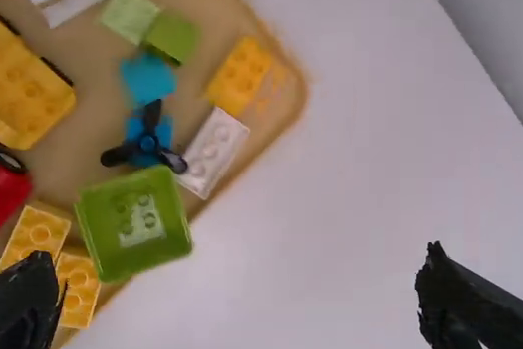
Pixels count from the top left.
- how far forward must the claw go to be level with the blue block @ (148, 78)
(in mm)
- 196 millimetres.
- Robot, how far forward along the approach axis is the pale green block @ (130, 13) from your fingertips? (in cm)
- 21.6 centimetres.
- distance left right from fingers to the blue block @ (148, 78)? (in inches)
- 2.4 inches to the left.
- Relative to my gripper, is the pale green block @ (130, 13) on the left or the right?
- Left.
